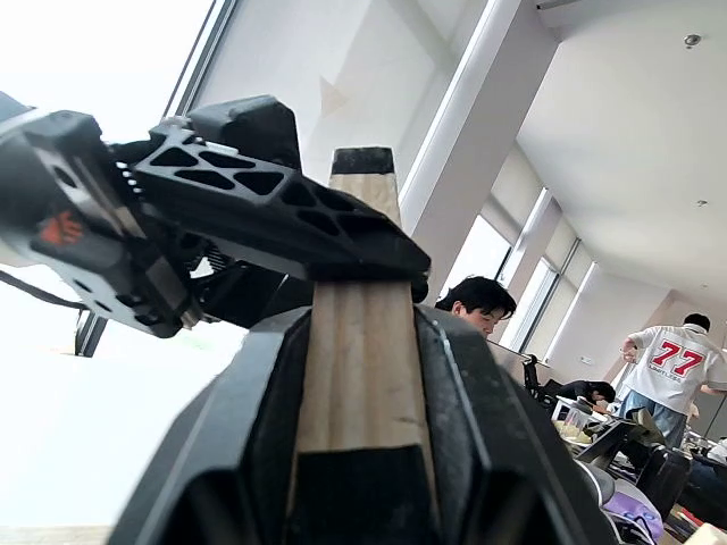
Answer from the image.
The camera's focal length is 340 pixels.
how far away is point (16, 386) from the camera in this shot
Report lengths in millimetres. roughly 386 millimetres
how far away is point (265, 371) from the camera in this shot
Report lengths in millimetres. roughly 67 millimetres
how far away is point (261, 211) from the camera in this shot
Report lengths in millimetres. roughly 98 millimetres
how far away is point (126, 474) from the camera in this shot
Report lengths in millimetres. roughly 339 millimetres
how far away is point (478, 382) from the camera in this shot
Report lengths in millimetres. roughly 64 millimetres
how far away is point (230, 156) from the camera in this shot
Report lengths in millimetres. roughly 111 millimetres
